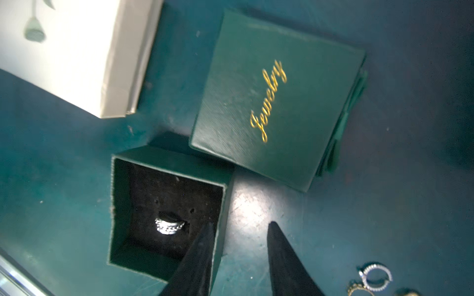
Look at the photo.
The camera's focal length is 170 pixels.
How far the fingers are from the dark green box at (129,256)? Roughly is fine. 0.10 m
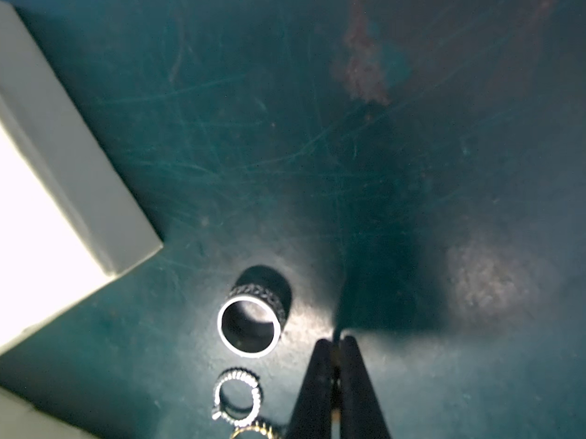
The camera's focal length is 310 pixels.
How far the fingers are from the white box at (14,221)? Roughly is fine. 0.10 m
